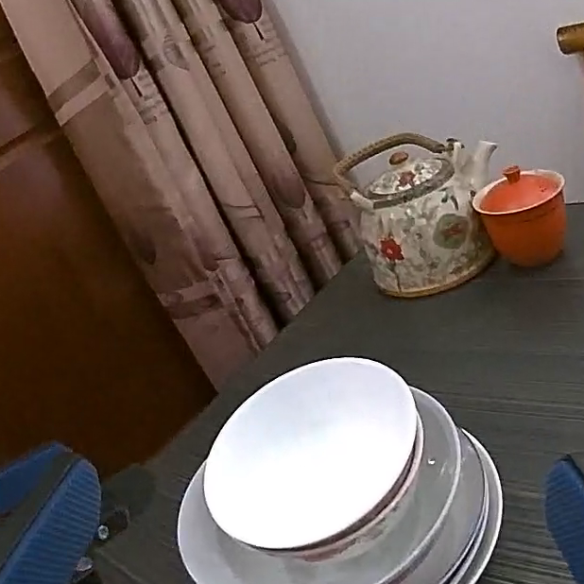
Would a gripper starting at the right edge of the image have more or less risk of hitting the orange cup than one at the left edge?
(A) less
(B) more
B
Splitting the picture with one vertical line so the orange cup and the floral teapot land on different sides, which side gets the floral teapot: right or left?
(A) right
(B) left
B
